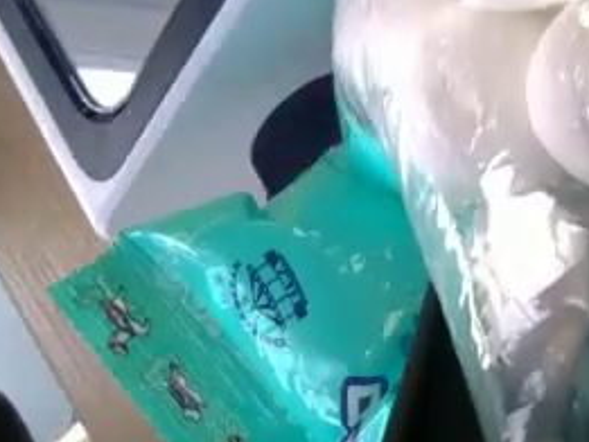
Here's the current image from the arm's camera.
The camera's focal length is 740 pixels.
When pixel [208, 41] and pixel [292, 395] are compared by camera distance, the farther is pixel [208, 41].
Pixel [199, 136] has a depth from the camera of 182 millimeters.
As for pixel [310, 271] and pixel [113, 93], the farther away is pixel [113, 93].
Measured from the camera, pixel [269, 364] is 126 millimeters away.
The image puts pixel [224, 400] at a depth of 130 millimeters.
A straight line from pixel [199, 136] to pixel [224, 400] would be 73 millimeters long.
